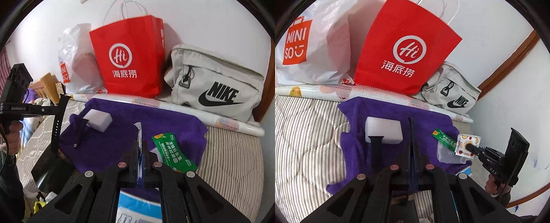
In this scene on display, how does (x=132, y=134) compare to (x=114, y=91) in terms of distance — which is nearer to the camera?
(x=132, y=134)

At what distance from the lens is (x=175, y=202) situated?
42 millimetres

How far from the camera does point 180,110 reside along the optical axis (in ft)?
0.852

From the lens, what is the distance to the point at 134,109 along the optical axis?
296 millimetres

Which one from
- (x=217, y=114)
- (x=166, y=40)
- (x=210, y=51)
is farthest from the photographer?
(x=166, y=40)

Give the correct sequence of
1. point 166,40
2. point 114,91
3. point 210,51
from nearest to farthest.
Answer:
point 210,51
point 166,40
point 114,91

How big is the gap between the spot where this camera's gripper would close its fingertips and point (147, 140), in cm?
12.2

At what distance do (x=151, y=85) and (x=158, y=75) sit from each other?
0.039m

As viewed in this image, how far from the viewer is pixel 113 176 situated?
64 millimetres

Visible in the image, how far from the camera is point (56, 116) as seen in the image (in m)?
0.172

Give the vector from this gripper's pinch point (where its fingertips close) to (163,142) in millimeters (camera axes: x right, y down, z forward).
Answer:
(51, 20, 93)

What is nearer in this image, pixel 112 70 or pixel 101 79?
pixel 112 70

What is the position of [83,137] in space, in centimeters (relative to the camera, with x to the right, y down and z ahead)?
(-16.3, 5.9, 27.3)

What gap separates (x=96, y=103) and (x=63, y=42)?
322 mm

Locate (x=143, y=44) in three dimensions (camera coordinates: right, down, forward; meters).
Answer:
(0.010, -0.194, 0.241)

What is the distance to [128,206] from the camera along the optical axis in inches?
4.22

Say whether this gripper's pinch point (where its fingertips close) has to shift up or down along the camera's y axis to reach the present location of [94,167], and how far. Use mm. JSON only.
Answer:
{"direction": "down", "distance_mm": 78}

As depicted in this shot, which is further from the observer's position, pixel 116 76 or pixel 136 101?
pixel 116 76

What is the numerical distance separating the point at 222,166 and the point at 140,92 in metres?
0.332

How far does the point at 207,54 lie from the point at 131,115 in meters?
0.276

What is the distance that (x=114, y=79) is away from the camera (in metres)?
0.370

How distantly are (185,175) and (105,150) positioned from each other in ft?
0.708

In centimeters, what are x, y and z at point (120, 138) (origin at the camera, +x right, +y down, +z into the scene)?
(-4.7, 5.7, 25.9)

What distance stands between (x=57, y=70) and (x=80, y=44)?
57.4 cm

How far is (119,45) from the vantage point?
0.864 ft

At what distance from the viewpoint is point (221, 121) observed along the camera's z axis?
220 mm

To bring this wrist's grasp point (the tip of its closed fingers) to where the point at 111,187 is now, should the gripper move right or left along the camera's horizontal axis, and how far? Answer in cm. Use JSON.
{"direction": "left", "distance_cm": 1.9}
